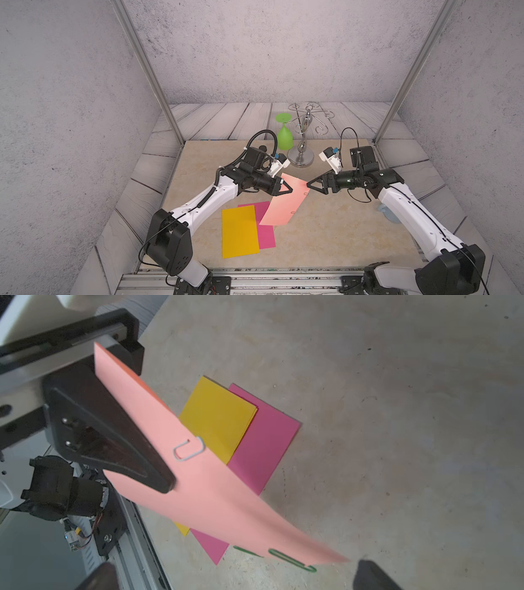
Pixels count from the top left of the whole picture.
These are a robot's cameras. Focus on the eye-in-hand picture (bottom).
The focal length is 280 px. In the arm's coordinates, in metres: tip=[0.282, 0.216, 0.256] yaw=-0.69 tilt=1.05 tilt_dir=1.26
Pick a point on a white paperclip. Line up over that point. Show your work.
White paperclip: pixel (189, 449)
Spot straight below the gripper: (375, 565)
Error right in the image ≈ -0.033 m
Error up in the image ≈ 0.046 m
Image right, in the arm's axes = (cos(yaw), sin(yaw)) = (cos(-0.69), sin(-0.69)) = (0.771, -0.637)
Image up, in the arm's axes = (-sin(yaw), cos(yaw)) = (0.637, 0.771)
Move = error right · image right + error up · image up = -0.033 · (0.771, -0.637) + 0.046 · (0.637, 0.771) = (0.004, 0.056) m
New position = tip + move = (0.282, 0.216) + (0.004, 0.056) = (0.286, 0.272) m
Distance to move = √(0.004² + 0.056²) = 0.056 m
Lined up to begin with (within 0.02 m)? 0.056 ≥ 0.02, so no
